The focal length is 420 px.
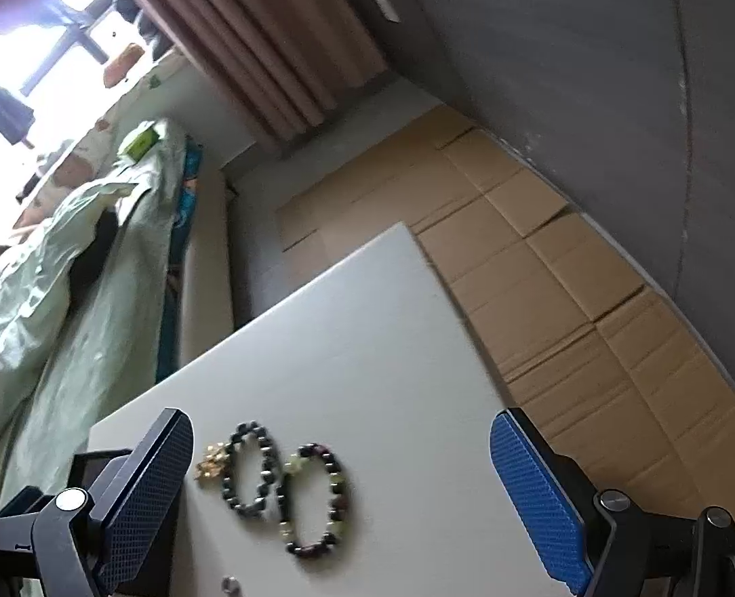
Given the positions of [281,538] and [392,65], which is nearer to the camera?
[281,538]

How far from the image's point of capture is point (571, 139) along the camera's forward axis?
0.627 metres

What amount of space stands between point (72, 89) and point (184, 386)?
2525mm

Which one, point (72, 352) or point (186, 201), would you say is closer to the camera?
point (72, 352)

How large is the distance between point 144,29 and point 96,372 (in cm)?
140.7

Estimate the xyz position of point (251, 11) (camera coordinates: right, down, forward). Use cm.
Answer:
(-37.5, -97.9, 113.7)

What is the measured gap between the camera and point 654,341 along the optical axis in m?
0.549

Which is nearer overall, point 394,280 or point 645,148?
point 394,280

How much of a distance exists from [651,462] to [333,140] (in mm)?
1386

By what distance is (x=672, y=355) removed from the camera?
1.710ft

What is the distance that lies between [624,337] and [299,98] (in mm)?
1309

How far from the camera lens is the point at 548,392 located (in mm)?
607

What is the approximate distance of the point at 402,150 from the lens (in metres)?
1.190

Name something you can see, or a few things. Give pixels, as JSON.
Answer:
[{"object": "bracelets", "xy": [286, 486]}]

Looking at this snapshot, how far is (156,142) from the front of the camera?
3.730 ft

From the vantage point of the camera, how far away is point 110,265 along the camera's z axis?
0.695m

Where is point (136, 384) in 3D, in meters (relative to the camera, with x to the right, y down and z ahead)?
(-0.341, 0.128, 0.543)

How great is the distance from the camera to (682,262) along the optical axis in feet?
1.586
